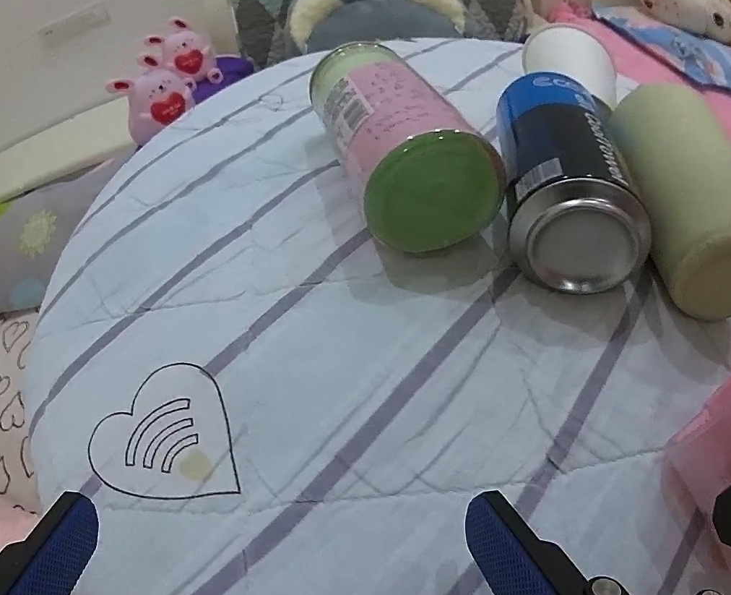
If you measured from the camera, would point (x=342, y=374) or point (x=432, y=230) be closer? point (x=342, y=374)
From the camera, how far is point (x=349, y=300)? about 0.194 m
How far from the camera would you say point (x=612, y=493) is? about 0.131 m
